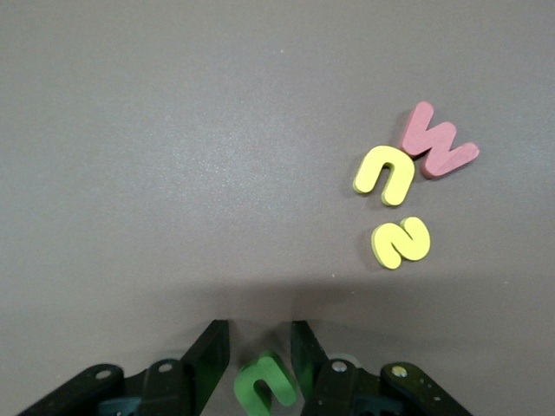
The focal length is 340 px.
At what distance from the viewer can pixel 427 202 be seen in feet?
0.514

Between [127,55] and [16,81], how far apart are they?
56 mm

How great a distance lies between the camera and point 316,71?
162mm

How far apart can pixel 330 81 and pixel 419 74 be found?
0.140ft

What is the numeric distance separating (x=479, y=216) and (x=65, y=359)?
205 millimetres

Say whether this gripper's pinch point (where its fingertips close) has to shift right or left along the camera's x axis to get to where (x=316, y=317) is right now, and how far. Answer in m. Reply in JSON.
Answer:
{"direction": "right", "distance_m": 0.027}

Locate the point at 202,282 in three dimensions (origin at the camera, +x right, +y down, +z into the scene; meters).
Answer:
(-0.036, 0.033, 0.157)

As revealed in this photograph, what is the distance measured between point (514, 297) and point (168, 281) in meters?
0.161

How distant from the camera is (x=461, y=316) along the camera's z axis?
15.4cm

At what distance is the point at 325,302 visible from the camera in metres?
0.155

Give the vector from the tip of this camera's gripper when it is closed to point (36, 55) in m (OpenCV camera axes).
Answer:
(-0.110, -0.140, 0.001)

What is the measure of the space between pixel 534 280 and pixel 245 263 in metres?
0.134

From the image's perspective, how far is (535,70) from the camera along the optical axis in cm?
15.9

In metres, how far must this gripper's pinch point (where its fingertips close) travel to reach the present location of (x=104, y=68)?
0.153

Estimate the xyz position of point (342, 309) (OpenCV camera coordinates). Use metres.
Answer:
(0.029, 0.045, 0.155)

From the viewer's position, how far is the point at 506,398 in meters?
0.151

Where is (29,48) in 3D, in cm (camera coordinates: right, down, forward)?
(-12.4, -8.1, 16.6)

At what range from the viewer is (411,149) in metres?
0.152

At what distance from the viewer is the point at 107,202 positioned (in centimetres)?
16.1

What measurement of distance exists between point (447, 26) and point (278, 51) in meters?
0.082

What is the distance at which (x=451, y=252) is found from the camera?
0.509 ft
